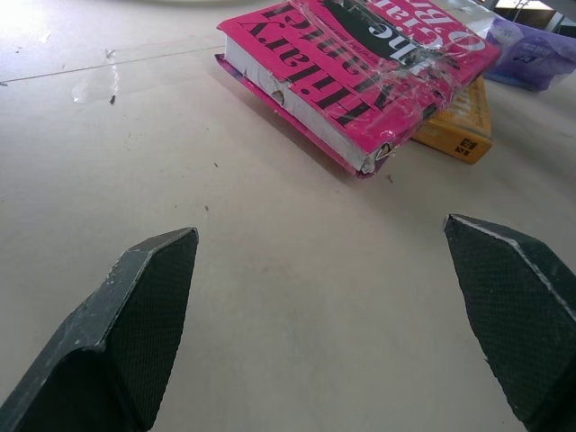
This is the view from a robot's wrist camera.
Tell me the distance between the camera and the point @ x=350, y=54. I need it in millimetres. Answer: 245
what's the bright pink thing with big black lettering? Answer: It's a thick, worn book with a shiny, tape-like covering.
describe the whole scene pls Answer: Two dark, textured gripper fingers come in from the lower left and right over a pale, mostly empty surface with small dark specks. At the top, a worn bright pink book with a shiny, tape-like covering rests partly on a yellow-orange box. A purple package sits at the upper right.
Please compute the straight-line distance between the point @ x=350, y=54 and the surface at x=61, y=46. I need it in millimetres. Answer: 207
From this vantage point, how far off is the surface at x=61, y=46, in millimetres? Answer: 253
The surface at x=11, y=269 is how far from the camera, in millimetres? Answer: 145
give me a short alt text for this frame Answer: A wrist camera view of a gripper open over a pale surface with a few items at the far side.
